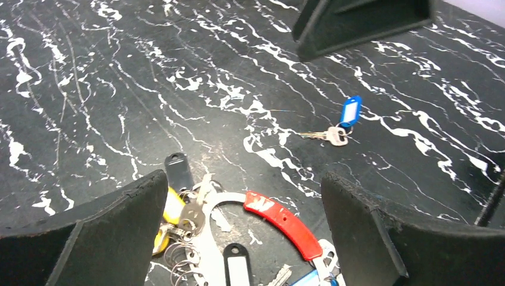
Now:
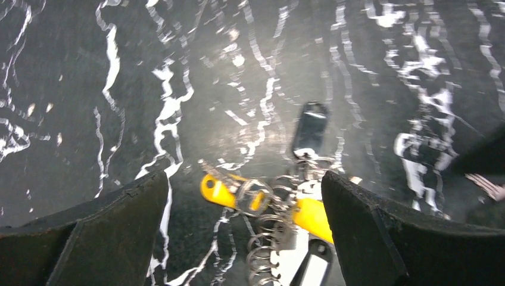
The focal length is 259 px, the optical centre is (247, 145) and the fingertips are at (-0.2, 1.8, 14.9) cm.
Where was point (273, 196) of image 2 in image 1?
[172, 232]
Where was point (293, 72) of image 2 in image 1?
[146, 147]
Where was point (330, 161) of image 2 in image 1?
[203, 185]
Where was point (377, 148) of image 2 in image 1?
[232, 156]
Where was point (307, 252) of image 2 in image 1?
[224, 258]
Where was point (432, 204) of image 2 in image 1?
[293, 166]
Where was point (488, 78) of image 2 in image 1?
[276, 81]
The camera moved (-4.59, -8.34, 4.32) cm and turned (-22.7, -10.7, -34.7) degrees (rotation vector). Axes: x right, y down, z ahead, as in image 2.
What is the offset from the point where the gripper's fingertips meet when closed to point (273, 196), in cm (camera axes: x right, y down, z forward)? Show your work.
In image 1: (172, 232)
Lens distortion: small
Without the rotation = (172, 232) rotated by (22.7, 10.7, 34.7) degrees = (217, 90)
Shift in y = 90 - 196 = -106 px
Pixels from centre = 90 - 145 = -55 px
Depth = (focal length * move down - pixels from centre * move ahead) / shift = (259 * (-8.34) - (-55) * 4.32) / (-106) = (-2160.06 - (-237.6)) / (-106) = -1922.46 / (-106) = 18.1 cm
Right of the camera = (x - centre x) * depth / focal length = (273 - 247) * 18.1 / 259 = 1.8 cm
Down from the camera = (y - centre y) * depth / focal length = (196 - 145) * 18.1 / 259 = 3.6 cm
Offset = (right, down, depth) - fingertips = (1.8, 3.6, 18.1) - (-0.2, 1.8, 14.9) = (2.0, 1.8, 3.2) cm
Between the fingers? no
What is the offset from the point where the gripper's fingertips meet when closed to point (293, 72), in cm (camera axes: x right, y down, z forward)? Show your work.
In image 1: (146, 147)
Lens distortion: small
Without the rotation = (146, 147) rotated by (22.7, 10.7, 34.7) degrees = (237, -2)
Shift in y = -2 - 72 = -74 px
Pixels from centre = -2 - 145 = -147 px
Depth = (focal length * move down - pixels from centre * move ahead) / shift = (259 * (-8.34) - (-147) * 4.32) / (-74) = (-2160.06 - (-635.04)) / (-74) = -1525.02 / (-74) = 20.6 cm
Right of the camera = (x - centre x) * depth / focal length = (293 - 247) * 20.6 / 259 = 3.7 cm
Down from the camera = (y - centre y) * depth / focal length = (72 - 145) * 20.6 / 259 = -5.8 cm
Offset = (right, down, depth) - fingertips = (3.7, -5.8, 20.6) - (-0.2, 1.8, 14.9) = (3.9, -7.6, 5.7) cm
Between the fingers? no
